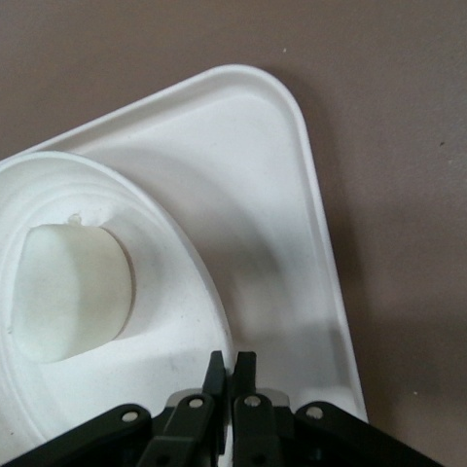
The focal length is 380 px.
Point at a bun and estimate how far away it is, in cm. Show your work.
Pixel: (72, 293)
Edges: (65, 359), (81, 226)
Span in pixels = √((81 − 65)² + (359 − 226)²) = 134 px
Real span ≈ 6.2 cm
Distance from the camera = focal length × real span / span in pixels = 380 × 6.2 / 134 = 17.6 cm
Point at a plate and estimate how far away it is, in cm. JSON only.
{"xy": [179, 322], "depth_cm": 18.5}
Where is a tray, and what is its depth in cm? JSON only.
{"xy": [285, 244], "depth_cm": 16.0}
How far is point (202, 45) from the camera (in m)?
0.169
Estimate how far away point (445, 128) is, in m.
0.133
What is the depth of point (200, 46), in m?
0.169
